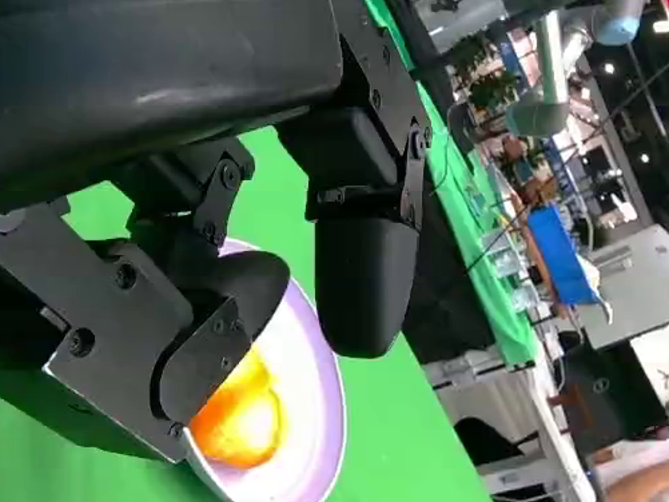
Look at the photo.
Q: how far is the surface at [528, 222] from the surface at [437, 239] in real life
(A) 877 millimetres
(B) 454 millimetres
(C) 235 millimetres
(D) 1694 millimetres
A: C
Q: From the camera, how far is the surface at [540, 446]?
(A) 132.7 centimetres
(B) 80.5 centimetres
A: A
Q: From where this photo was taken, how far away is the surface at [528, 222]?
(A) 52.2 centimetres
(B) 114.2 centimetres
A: B
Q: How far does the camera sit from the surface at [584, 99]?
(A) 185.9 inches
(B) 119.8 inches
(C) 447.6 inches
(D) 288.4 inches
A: A
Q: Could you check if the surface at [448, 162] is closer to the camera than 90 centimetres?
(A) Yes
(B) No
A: B
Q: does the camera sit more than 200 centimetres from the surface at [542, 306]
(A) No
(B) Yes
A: A
